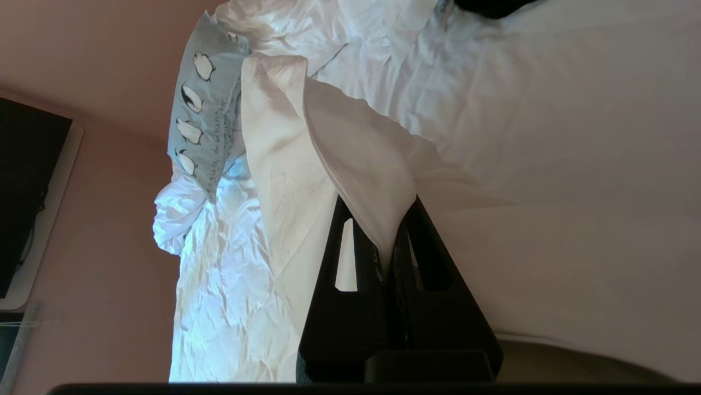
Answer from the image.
Operator: between point column 100, row 288 and point column 233, row 308 which is further from camera
(A) point column 233, row 308 (B) point column 100, row 288
Robot: (B)
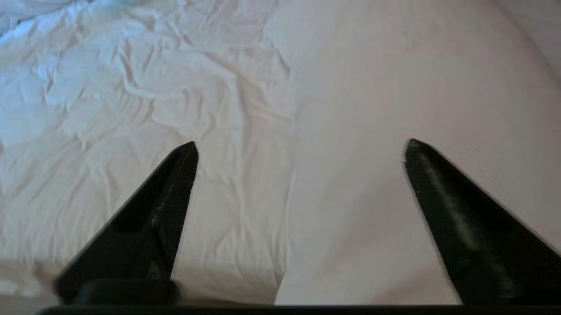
Operator: between point column 170, row 32 and point column 265, row 25 which is further from camera
(A) point column 170, row 32 (B) point column 265, row 25
Robot: (A)
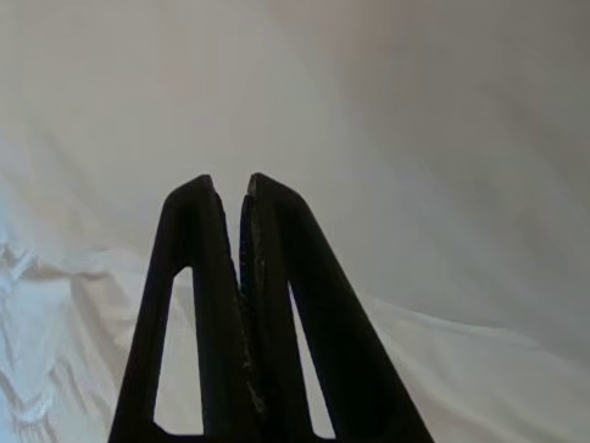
Operator: between point column 35, row 284 and point column 534, row 442 which is further from camera
(A) point column 35, row 284 (B) point column 534, row 442
Robot: (A)
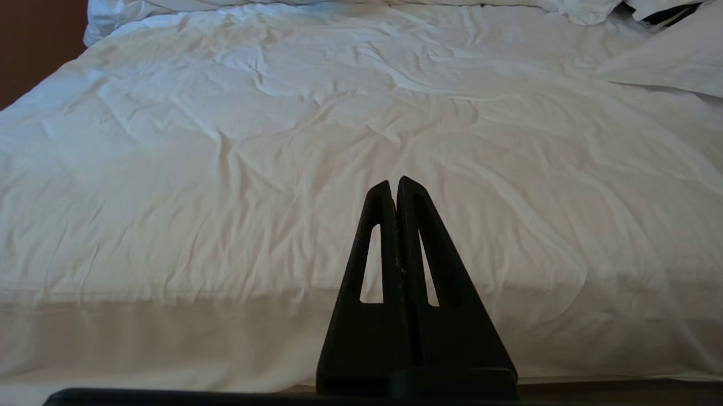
Operator: between point column 614, row 163 and point column 341, row 229 which is further from camera
(A) point column 614, row 163 (B) point column 341, row 229
Robot: (A)
